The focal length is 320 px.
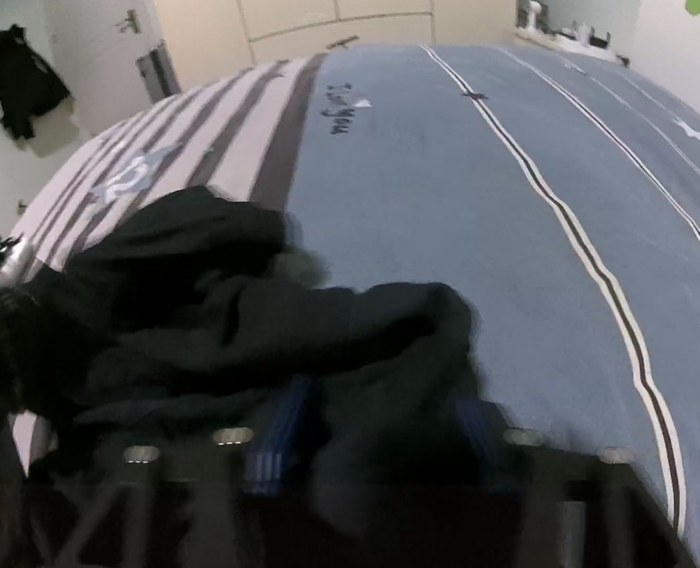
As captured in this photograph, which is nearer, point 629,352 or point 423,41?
point 629,352

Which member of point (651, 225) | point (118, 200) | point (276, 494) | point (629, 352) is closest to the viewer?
point (276, 494)

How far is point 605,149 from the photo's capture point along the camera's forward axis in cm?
25.9

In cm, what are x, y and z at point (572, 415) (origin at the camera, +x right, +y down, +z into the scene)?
(11.0, 6.7, 12.4)

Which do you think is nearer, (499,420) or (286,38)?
(499,420)

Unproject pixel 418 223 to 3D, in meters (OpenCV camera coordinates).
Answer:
(0.048, -0.043, 0.221)

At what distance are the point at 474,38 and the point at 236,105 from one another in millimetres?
1176

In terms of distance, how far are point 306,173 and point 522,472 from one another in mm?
278

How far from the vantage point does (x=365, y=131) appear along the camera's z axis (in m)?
0.322

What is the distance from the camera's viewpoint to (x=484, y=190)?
235mm

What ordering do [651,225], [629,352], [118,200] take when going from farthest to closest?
[118,200], [651,225], [629,352]

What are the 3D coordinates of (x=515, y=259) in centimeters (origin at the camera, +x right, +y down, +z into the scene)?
(10.7, -1.6, 19.0)

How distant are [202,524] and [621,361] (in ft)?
0.665

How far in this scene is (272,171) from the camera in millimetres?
293

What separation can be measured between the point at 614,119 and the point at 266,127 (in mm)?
494

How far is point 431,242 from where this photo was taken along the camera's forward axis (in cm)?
20.8

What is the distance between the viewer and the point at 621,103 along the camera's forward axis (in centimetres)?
34.8

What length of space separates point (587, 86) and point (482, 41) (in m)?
0.952

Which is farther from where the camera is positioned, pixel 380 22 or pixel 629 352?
pixel 380 22

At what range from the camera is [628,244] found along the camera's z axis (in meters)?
0.179

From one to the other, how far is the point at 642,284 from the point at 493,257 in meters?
0.118

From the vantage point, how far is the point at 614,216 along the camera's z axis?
198 millimetres

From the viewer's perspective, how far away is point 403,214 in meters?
0.229
